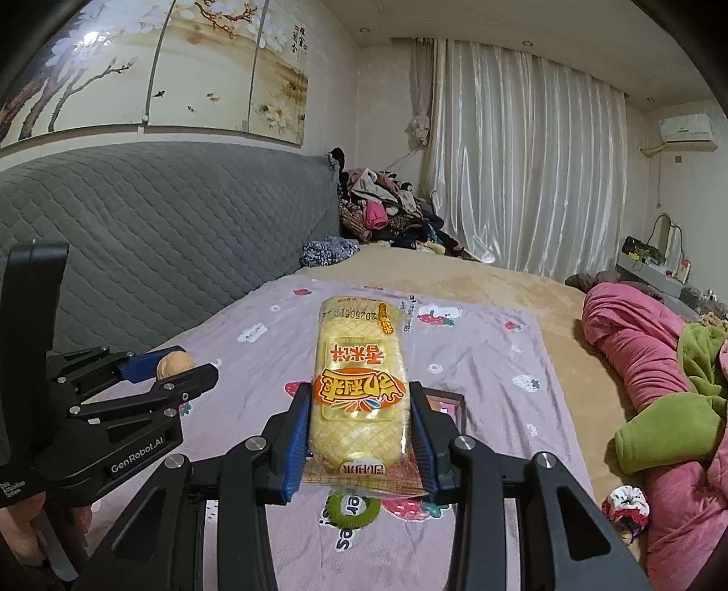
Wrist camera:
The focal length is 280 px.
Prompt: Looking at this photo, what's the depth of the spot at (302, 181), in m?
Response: 1.354 m.

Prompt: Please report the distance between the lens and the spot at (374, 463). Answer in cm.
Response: 8.5 cm.

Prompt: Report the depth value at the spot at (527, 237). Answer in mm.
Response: 2233 mm.

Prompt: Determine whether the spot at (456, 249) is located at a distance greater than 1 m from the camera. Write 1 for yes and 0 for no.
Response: 1

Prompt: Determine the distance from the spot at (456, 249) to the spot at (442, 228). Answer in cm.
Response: 31.3 cm.

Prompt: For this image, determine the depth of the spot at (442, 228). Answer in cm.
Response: 234.1 cm.

